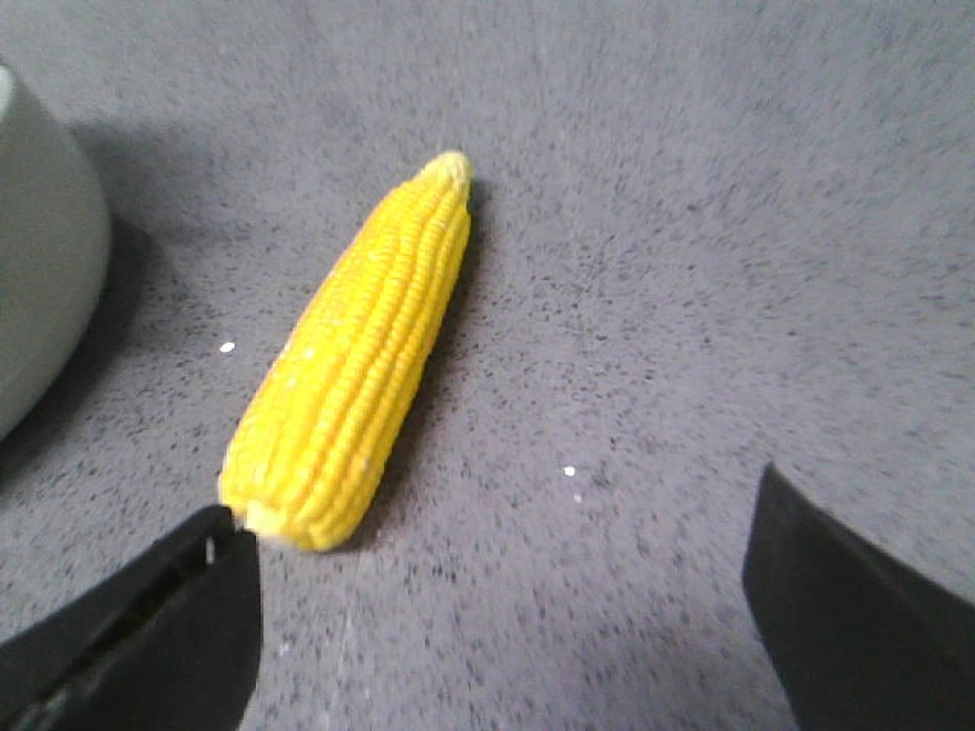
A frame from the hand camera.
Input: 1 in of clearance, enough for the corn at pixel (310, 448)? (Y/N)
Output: N
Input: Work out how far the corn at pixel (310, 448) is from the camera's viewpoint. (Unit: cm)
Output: 24.3 cm.
